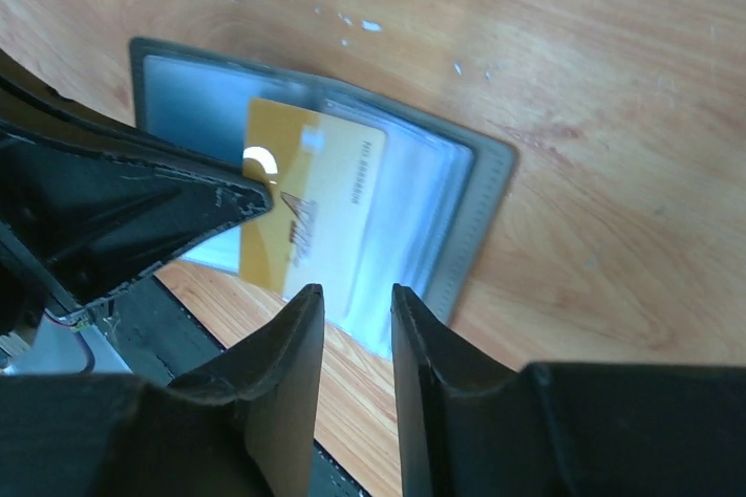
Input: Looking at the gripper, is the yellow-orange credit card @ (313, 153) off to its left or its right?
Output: left
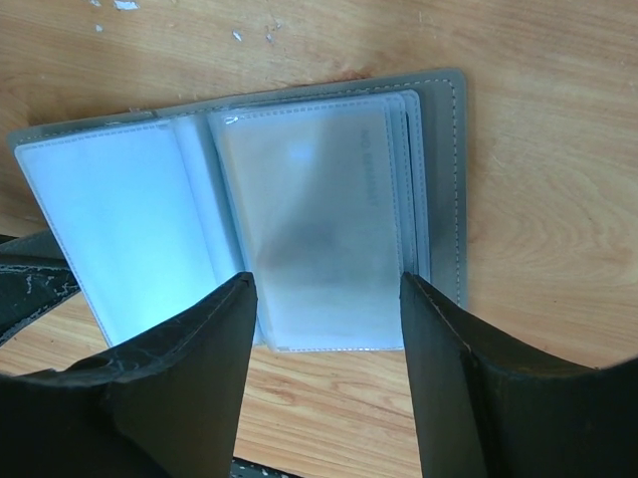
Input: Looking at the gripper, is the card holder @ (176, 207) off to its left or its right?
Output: left
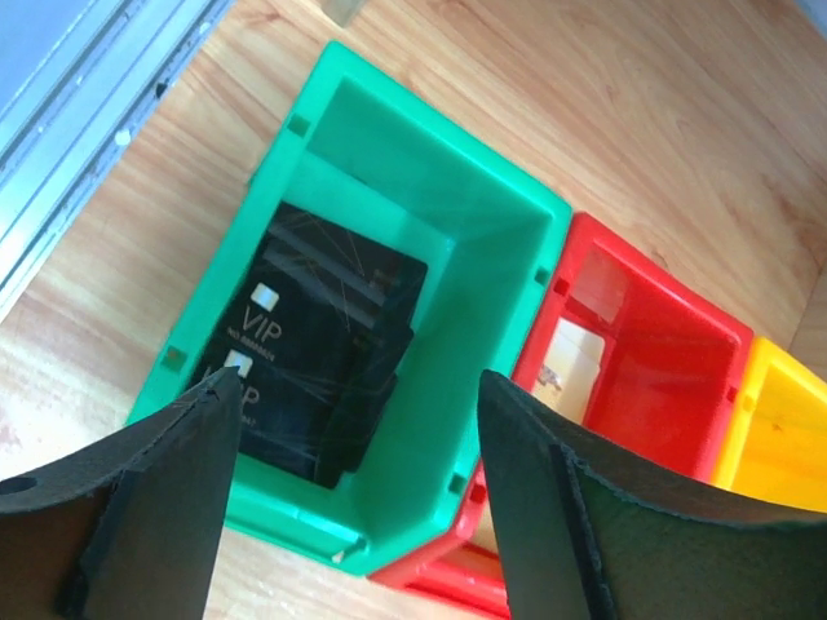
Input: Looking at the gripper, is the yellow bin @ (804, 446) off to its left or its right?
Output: right
